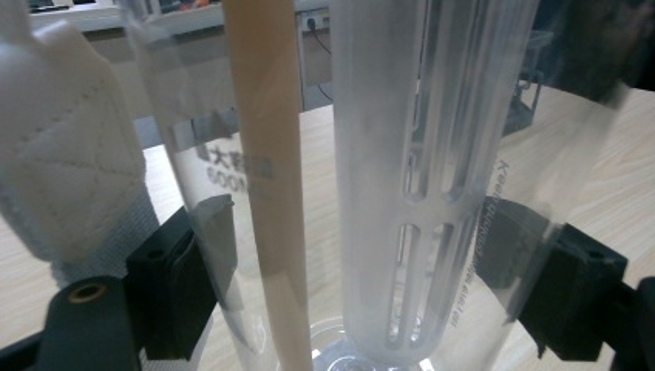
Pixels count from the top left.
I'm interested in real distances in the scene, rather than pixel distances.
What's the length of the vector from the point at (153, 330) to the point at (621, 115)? About 52.5 centimetres.
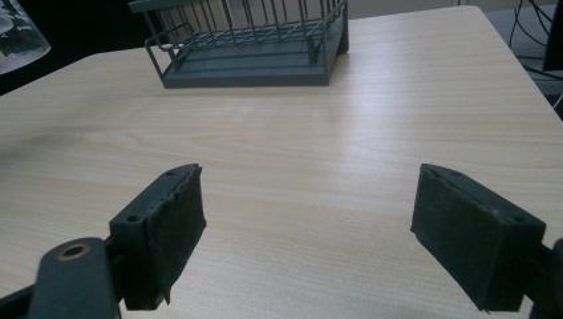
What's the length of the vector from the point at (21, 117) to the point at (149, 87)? About 19.0 centimetres.
